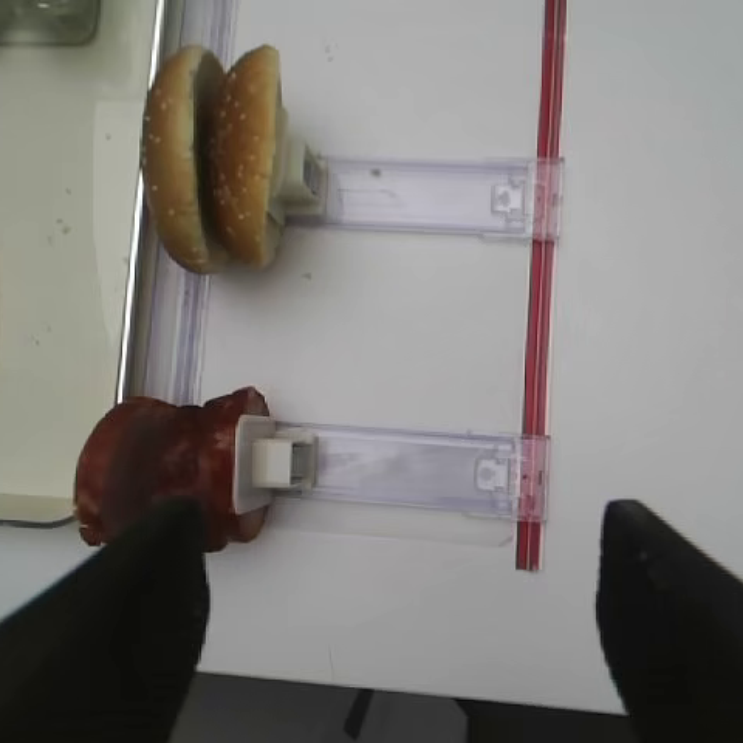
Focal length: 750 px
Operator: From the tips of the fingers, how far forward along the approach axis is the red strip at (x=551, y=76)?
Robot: 28.4 centimetres.
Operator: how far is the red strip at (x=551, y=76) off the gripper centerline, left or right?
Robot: Best guess: 7.2 centimetres to the right.
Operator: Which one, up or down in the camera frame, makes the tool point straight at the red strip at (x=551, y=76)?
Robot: Move up in the image.
